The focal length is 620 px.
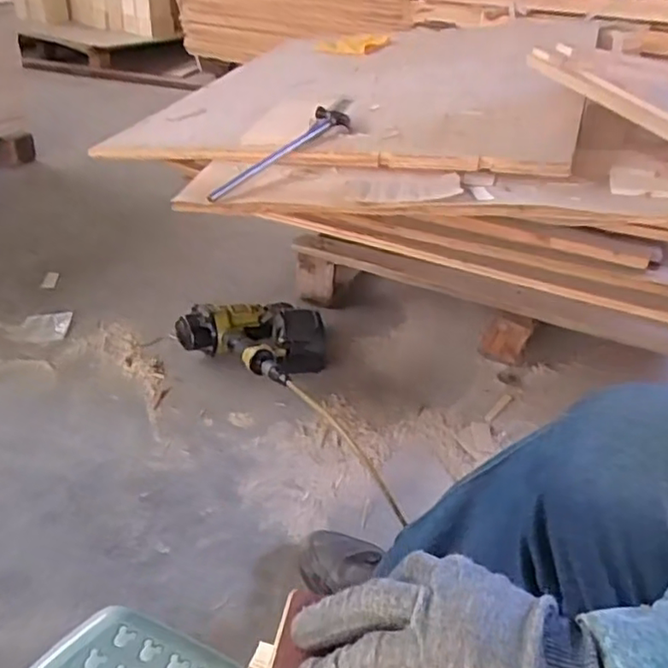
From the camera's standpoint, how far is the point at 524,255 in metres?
1.102

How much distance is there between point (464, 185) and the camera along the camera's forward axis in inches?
40.42

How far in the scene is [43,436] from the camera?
1.066 metres

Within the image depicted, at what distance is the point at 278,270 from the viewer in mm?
1504

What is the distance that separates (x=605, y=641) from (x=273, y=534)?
0.681 m

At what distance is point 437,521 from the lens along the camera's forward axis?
600 mm

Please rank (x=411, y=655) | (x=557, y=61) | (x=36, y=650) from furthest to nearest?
(x=557, y=61) > (x=36, y=650) > (x=411, y=655)

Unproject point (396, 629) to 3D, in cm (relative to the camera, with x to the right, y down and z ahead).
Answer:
(3.1, 14.5, 30.4)

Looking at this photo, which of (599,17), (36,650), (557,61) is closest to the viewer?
(36,650)

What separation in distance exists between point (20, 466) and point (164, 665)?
66.9 centimetres

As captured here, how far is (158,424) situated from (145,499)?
169mm

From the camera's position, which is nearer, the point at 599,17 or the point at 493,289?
the point at 493,289

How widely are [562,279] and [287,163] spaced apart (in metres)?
0.555

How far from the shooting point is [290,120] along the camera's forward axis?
124.9cm

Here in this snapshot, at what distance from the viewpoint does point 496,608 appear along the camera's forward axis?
295 mm

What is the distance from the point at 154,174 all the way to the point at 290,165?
0.896 m

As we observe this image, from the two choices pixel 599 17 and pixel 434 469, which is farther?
pixel 599 17

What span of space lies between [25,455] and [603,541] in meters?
0.922

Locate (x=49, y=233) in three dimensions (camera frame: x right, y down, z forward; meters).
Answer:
(-0.777, -0.274, 1.699)

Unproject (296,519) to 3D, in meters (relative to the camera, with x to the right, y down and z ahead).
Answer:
(-0.056, 0.279, 0.935)

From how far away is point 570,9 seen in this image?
1.934 meters

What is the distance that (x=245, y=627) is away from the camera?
809 millimetres

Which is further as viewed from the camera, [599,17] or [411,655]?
[599,17]
